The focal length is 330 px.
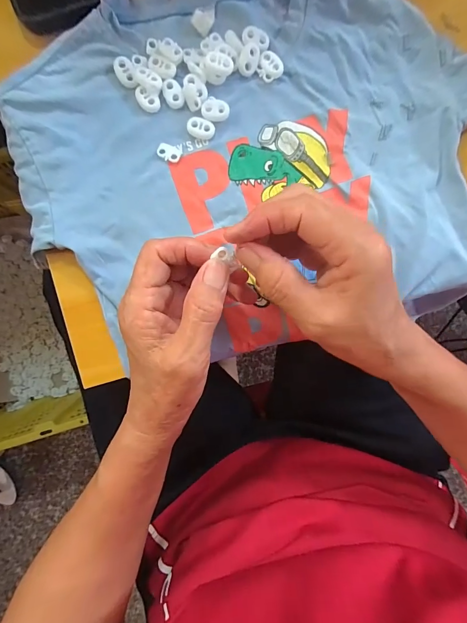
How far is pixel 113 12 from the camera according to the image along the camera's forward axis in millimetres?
256

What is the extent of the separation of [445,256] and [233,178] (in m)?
0.187

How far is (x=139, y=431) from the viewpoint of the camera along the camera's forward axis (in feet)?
0.716

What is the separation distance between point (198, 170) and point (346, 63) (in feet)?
0.505

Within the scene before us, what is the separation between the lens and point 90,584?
23.3cm

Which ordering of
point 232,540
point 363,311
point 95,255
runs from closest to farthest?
point 363,311 < point 95,255 < point 232,540

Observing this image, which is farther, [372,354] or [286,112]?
[286,112]

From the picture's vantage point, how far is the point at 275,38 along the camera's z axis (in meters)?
0.272

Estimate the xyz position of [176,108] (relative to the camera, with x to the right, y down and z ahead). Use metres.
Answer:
(-0.047, -0.165, 0.269)

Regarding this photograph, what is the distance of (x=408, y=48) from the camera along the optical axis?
0.276 m

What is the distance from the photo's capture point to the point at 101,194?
26.3cm

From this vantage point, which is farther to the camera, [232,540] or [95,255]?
[232,540]

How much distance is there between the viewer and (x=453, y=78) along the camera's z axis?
0.277m

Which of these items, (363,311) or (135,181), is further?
(135,181)

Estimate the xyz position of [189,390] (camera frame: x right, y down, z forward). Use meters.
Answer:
(-0.027, 0.048, 0.202)

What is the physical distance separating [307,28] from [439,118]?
5.21 inches

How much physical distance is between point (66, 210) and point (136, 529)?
0.839ft

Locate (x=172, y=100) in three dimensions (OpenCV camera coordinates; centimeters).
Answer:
(-4.9, -17.0, 26.6)

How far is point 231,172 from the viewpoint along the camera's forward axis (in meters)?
0.273

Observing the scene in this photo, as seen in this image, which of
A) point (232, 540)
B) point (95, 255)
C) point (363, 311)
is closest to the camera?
point (363, 311)

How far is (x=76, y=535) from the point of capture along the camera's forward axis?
0.236 meters

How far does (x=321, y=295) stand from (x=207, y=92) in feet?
0.658

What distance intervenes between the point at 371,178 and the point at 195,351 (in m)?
0.211
